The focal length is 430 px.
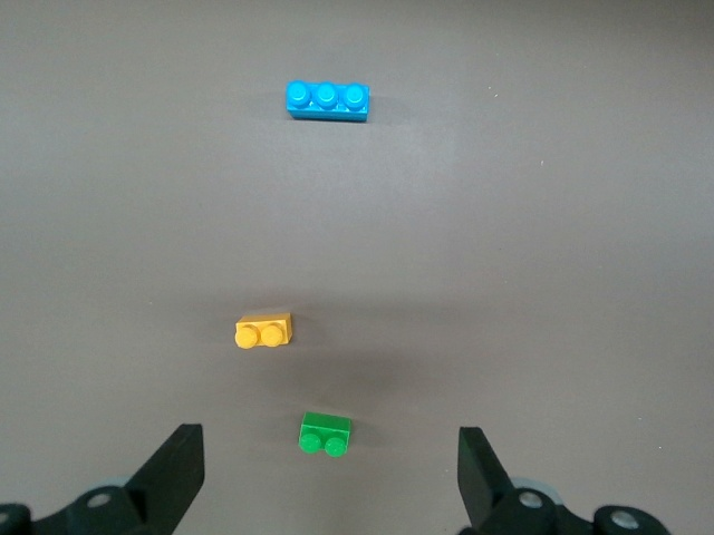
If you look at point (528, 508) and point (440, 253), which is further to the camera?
point (440, 253)

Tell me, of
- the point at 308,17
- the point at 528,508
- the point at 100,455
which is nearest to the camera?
the point at 528,508

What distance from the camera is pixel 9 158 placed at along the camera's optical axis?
1.747 feet

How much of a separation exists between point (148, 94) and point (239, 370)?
1.203ft

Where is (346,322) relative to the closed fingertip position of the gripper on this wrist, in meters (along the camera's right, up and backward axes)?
(-0.008, -0.004, -0.406)

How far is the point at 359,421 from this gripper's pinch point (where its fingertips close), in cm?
44.9

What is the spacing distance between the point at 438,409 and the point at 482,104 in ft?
1.321

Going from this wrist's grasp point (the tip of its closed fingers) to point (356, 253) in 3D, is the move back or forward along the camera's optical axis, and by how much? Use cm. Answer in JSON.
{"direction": "forward", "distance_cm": 39.3}

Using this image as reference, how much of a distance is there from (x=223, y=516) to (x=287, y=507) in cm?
9.1

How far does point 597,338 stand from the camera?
57.9 centimetres

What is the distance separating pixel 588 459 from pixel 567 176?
395mm

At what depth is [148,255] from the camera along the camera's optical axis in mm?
553

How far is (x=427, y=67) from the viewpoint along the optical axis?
1.726 feet

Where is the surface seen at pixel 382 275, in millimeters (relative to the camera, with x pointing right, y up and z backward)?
(28, -5, -562)

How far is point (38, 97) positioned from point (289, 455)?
1.826ft

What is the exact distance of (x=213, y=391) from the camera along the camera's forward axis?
0.581 m

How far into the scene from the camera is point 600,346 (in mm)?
580

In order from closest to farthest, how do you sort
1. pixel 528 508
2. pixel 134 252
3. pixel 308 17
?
pixel 528 508
pixel 308 17
pixel 134 252

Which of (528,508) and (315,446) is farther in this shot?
(315,446)

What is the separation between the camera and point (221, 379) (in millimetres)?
578

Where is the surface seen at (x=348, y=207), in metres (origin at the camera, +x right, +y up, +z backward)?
(-0.015, 0.082, -0.549)

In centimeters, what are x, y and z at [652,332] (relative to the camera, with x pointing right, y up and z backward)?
(39.4, -8.2, -57.9)

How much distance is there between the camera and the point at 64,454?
0.590 metres

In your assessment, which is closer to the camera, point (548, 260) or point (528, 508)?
point (528, 508)

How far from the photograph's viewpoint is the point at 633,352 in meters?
0.582

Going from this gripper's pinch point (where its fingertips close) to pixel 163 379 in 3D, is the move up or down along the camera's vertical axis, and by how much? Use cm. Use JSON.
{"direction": "down", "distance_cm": 8.2}

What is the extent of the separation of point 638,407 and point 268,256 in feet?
1.793
